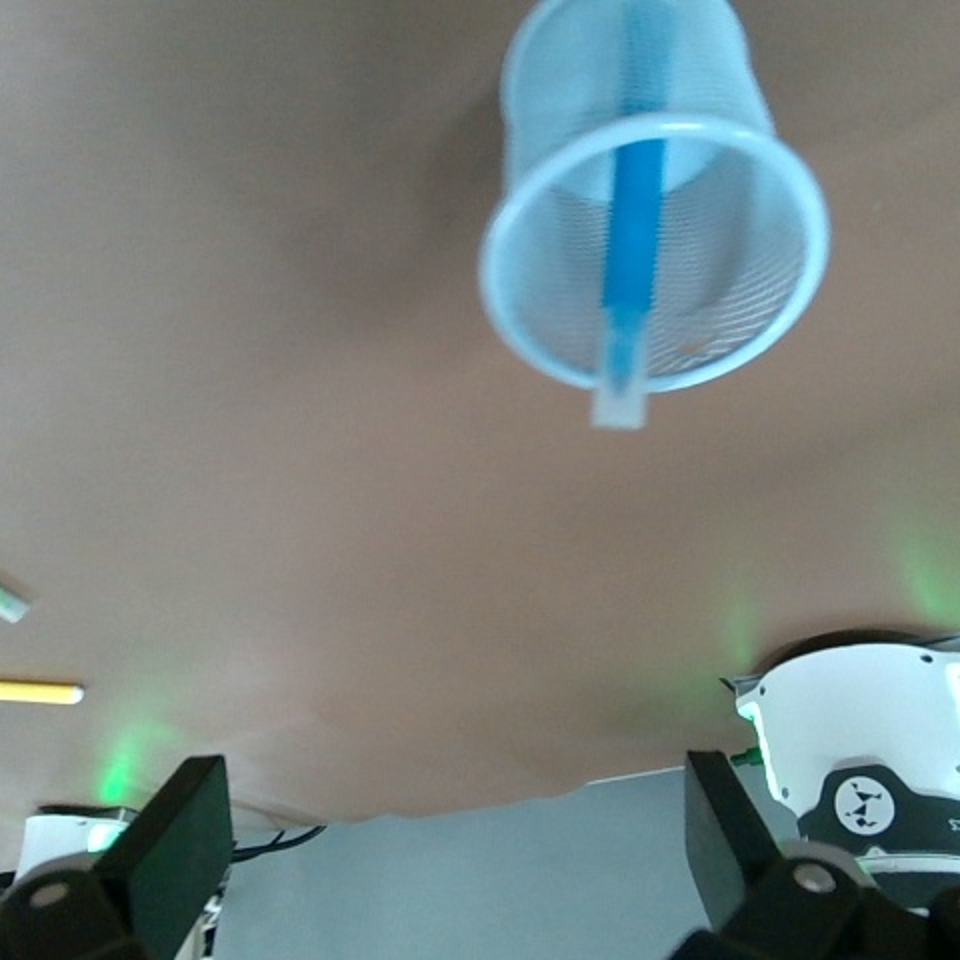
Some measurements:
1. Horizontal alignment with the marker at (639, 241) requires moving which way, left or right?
right
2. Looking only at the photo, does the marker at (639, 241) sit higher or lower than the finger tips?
higher
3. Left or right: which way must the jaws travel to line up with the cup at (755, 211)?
right
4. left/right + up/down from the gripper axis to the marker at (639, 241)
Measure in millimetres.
51 right / 124 up
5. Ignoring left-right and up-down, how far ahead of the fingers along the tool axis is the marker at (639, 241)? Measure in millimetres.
84
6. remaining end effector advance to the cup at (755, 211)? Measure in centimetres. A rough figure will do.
8
